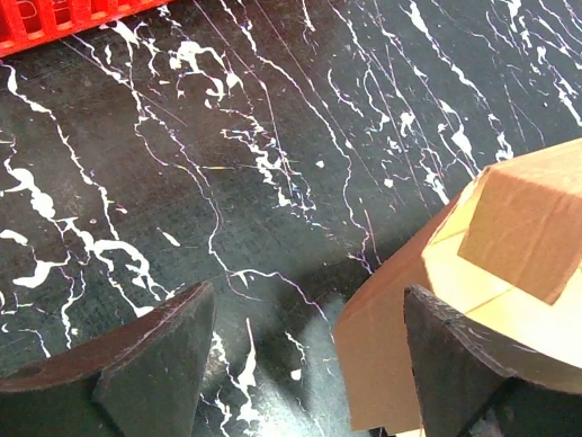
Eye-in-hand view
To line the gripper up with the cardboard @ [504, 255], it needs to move 0.08 metres to the right.
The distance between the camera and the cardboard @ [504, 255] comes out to 0.17 metres.
